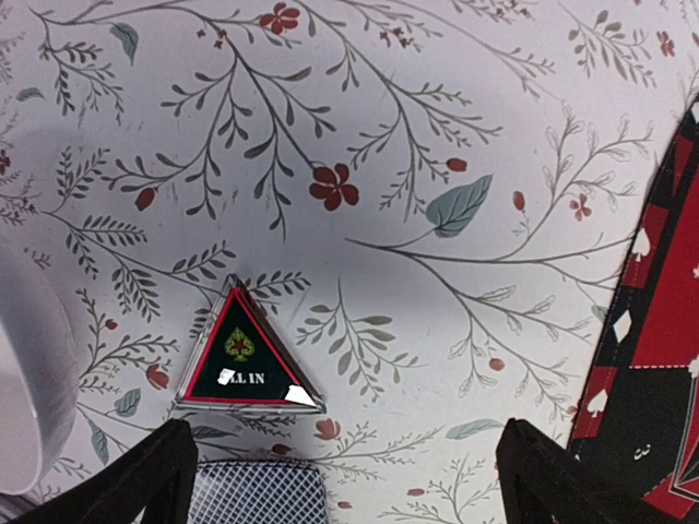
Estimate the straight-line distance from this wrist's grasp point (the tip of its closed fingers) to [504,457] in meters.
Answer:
0.045

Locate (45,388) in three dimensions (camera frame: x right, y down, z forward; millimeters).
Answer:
(-103, 45, 93)

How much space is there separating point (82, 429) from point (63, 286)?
0.082m

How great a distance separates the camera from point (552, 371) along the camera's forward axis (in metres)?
0.152

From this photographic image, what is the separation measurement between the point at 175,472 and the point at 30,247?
14.4cm

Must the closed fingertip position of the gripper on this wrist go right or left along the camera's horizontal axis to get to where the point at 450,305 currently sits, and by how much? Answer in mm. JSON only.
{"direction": "right", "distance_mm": 42}

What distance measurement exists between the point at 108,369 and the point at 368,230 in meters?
0.139

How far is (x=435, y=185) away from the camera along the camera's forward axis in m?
0.141

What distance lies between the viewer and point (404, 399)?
0.152 m

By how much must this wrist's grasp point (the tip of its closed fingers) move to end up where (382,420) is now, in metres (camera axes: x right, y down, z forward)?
(0.016, 0.021, 0.060)

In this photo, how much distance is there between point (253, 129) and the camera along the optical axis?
0.137 m

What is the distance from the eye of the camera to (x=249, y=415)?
15.3 centimetres

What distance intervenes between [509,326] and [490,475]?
8.3 cm

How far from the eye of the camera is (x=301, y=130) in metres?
0.138

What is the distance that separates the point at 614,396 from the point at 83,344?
272 millimetres

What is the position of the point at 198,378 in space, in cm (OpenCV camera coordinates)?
(-6.3, 5.2, 14.5)

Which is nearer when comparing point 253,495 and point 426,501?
point 253,495

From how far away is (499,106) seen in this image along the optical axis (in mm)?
137

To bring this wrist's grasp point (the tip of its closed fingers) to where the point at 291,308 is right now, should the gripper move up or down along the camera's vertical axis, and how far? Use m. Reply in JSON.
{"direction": "up", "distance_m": 0.031}

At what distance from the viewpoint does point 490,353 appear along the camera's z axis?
15.0 centimetres

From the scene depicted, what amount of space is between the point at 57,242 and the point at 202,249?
8.0cm

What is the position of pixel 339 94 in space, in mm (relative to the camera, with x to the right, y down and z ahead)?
(-3, -63, 136)

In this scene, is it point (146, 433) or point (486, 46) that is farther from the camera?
point (146, 433)

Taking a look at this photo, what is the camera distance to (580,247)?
145mm

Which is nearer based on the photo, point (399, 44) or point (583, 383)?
point (399, 44)
